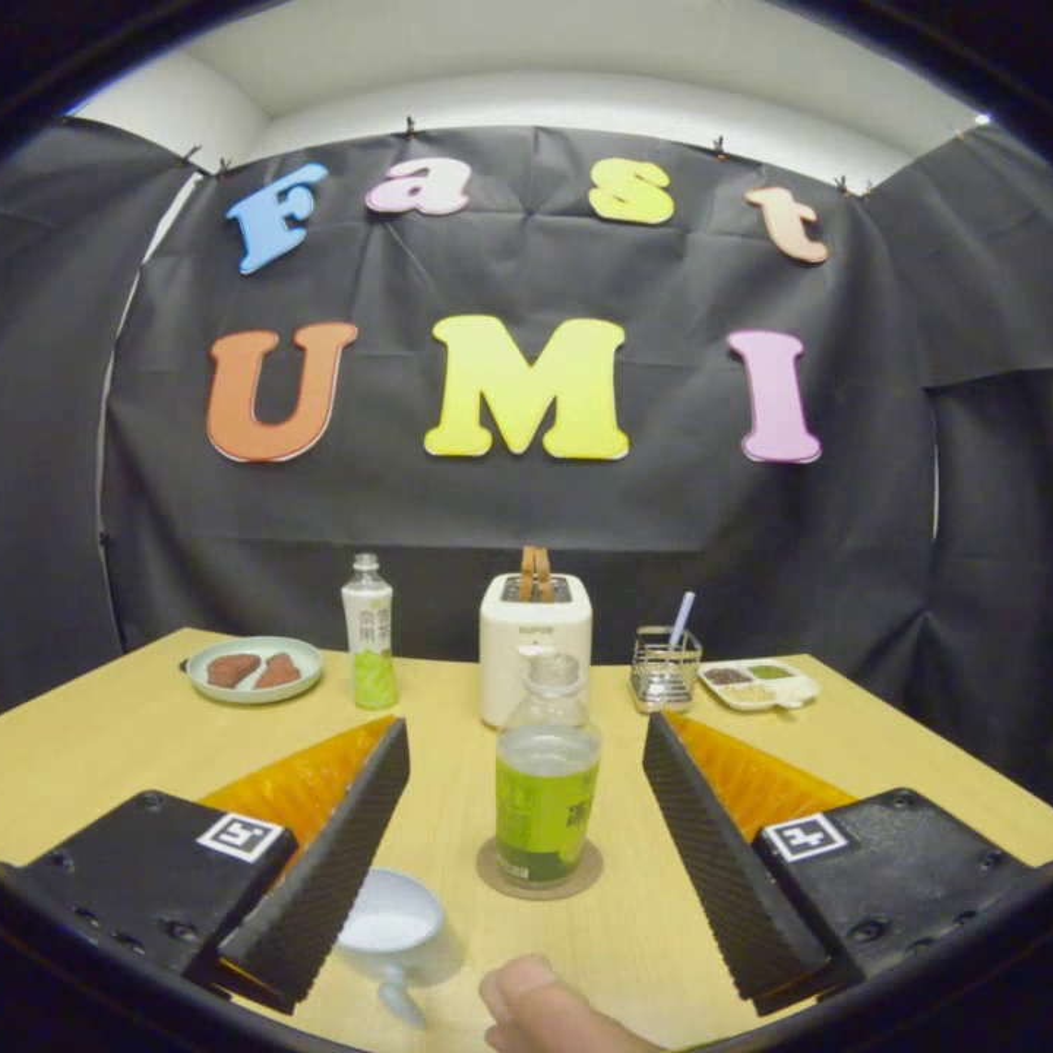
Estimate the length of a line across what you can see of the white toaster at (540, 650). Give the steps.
Real size ≈ 12.2 cm
Edge pixels: (480, 650), (590, 650)
Apparent size = 590 - 480 = 110 px
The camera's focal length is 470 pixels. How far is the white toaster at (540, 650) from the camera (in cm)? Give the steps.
Depth = focal length × real size / apparent size = 470 × 12.2 / 110 = 52.1 cm
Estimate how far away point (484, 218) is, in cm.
73.8
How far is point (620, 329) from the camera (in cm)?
77.8
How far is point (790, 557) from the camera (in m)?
0.803
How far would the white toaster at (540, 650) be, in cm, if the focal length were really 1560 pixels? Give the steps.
Depth = focal length × real size / apparent size = 1560 × 12.2 / 110 = 173.0 cm
